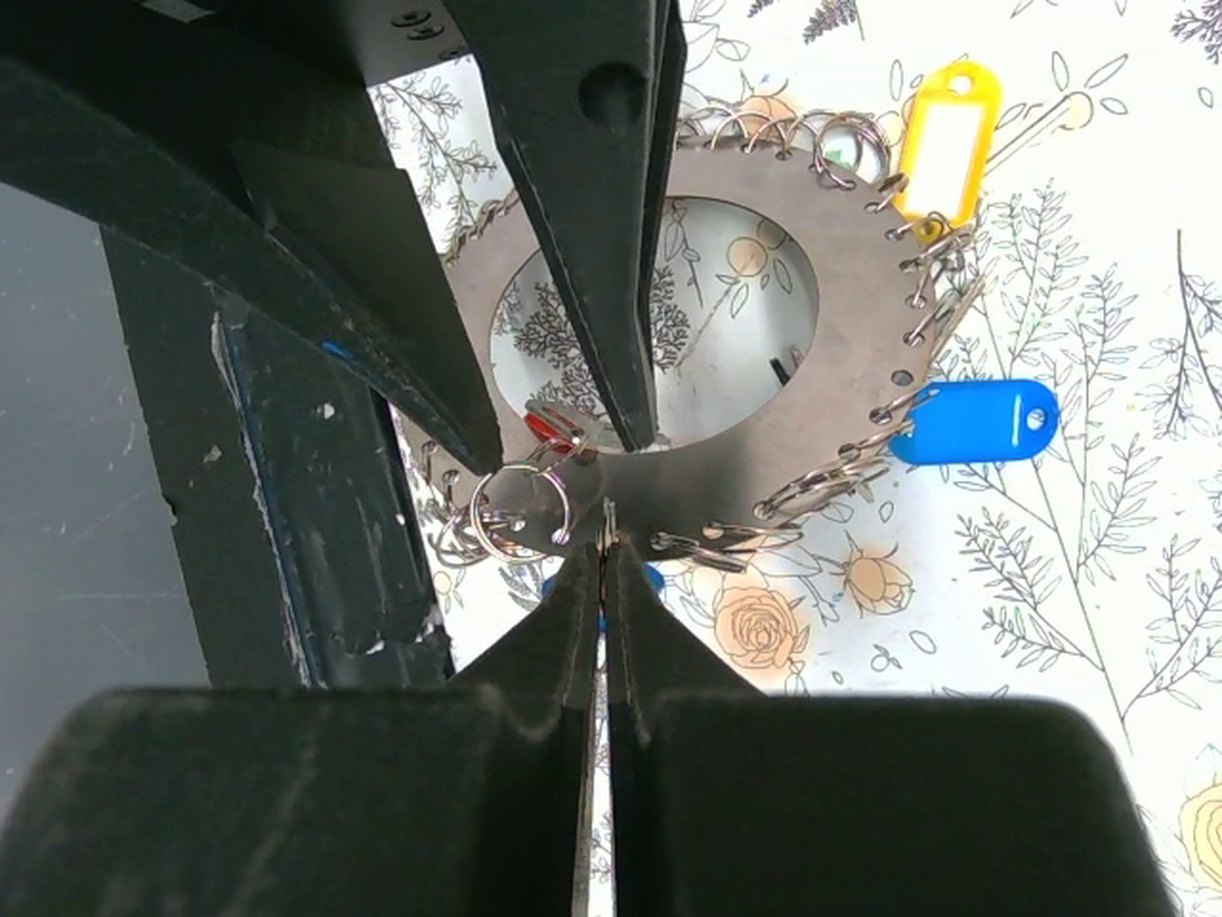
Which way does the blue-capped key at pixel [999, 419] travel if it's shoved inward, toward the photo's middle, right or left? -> left
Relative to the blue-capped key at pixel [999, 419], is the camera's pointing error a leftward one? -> yes
